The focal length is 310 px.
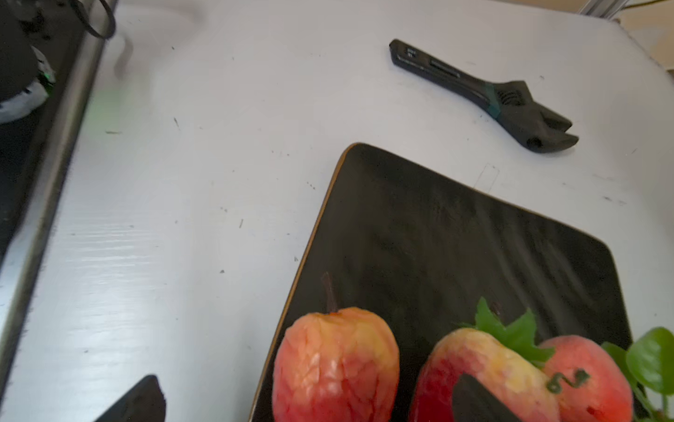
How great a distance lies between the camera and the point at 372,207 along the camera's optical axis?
0.210 metres

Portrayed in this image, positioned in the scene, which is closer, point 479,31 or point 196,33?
point 196,33

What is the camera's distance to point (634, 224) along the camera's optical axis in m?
0.301

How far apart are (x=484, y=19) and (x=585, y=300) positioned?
0.363 m

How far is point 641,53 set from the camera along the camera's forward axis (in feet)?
1.676

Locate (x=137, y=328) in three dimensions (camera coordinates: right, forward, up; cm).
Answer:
(-10.3, 15.1, -5.6)

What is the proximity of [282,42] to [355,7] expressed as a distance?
0.392ft

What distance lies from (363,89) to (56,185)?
24.5 cm

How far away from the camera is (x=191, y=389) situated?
14.5 cm

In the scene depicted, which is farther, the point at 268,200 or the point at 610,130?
the point at 610,130

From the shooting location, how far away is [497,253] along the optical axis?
0.730 ft

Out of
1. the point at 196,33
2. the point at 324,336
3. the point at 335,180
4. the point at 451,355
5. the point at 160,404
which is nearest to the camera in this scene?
the point at 160,404

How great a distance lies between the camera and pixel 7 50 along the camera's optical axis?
0.518ft

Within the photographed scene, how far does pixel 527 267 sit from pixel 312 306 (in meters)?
0.153

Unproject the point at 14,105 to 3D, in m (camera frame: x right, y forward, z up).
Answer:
(-0.190, 0.168, 0.058)

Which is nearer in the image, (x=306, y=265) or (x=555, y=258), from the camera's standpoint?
(x=306, y=265)

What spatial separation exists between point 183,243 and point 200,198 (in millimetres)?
31

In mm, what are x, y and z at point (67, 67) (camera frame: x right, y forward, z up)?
(-192, 207, 96)

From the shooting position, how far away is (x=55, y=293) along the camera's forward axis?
148mm

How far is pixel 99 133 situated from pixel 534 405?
275mm

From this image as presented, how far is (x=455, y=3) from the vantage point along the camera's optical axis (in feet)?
1.441

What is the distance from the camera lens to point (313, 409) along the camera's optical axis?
0.106 m

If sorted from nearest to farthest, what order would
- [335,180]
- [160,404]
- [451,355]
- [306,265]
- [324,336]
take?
[160,404] → [324,336] → [451,355] → [306,265] → [335,180]
